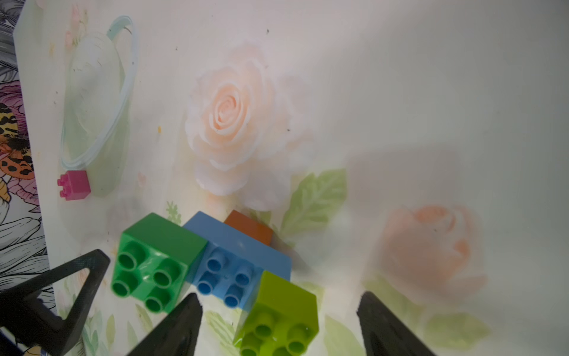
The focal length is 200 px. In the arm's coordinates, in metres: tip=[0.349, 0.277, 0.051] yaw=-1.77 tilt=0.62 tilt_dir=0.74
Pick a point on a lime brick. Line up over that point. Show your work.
Lime brick: at (284, 305)
Going straight down, the gripper lands at: (280, 299)
Error right in the image ≈ 0.005 m
Error up in the image ≈ 0.003 m
Image right, in the arm's axes = (cos(yaw), sin(yaw)) = (cos(-1.77), sin(-1.77)) = (-0.198, -0.980)
Image up, in the arm's axes = (-sin(yaw), cos(yaw)) = (0.980, -0.198)
Move = error right × image right + error up × image up = 0.005 × (-0.198, -0.980) + 0.003 × (0.980, -0.198) = (0.002, -0.005) m
New position = tip + move = (0.349, 0.277) + (0.002, -0.005) = (0.351, 0.272) m
Length of the move = √(0.002² + (-0.005)²) = 0.005 m
Lined up already (within 0.02 m)? 0.005 < 0.02, so yes
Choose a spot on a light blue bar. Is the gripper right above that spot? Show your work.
Light blue bar: at (234, 246)
Going straight down, the gripper lands at: (280, 299)
Error right in the image ≈ -0.030 m
Error up in the image ≈ 0.017 m
Image right, in the arm's axes = (cos(yaw), sin(yaw)) = (cos(-1.77), sin(-1.77)) = (-0.198, -0.980)
Image up, in the arm's axes = (-sin(yaw), cos(yaw)) = (0.980, -0.198)
Move = error right × image right + error up × image up = -0.030 × (-0.198, -0.980) + 0.017 × (0.980, -0.198) = (0.023, 0.026) m
New position = tip + move = (0.349, 0.277) + (0.023, 0.026) = (0.372, 0.303) m
Length of the move = √(0.023² + 0.026²) = 0.035 m
Lined up (within 0.02 m)? 0.035 ≥ 0.02, so no
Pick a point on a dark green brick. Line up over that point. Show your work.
Dark green brick: at (153, 246)
Going straight down, the gripper lands at: (280, 299)
Error right in the image ≈ -0.049 m
Error up in the image ≈ 0.025 m
Image right, in the arm's axes = (cos(yaw), sin(yaw)) = (cos(-1.77), sin(-1.77)) = (-0.198, -0.980)
Image up, in the arm's axes = (-sin(yaw), cos(yaw)) = (0.980, -0.198)
Move = error right × image right + error up × image up = -0.049 × (-0.198, -0.980) + 0.025 × (0.980, -0.198) = (0.034, 0.043) m
New position = tip + move = (0.349, 0.277) + (0.034, 0.043) = (0.383, 0.320) m
Length of the move = √(0.034² + 0.043²) = 0.055 m
Lined up already (within 0.02 m)? 0.055 ≥ 0.02, so no
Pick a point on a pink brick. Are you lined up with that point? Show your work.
Pink brick: at (75, 185)
Going straight down, the gripper lands at: (280, 299)
Error right in the image ≈ -0.337 m
Error up in the image ≈ 0.030 m
Image right, in the arm's axes = (cos(yaw), sin(yaw)) = (cos(-1.77), sin(-1.77)) = (-0.198, -0.980)
Image up, in the arm's axes = (-sin(yaw), cos(yaw)) = (0.980, -0.198)
Move = error right × image right + error up × image up = -0.337 × (-0.198, -0.980) + 0.030 × (0.980, -0.198) = (0.096, 0.324) m
New position = tip + move = (0.349, 0.277) + (0.096, 0.324) = (0.445, 0.601) m
Length of the move = √(0.096² + 0.324²) = 0.338 m
Lined up (within 0.02 m)? 0.338 ≥ 0.02, so no
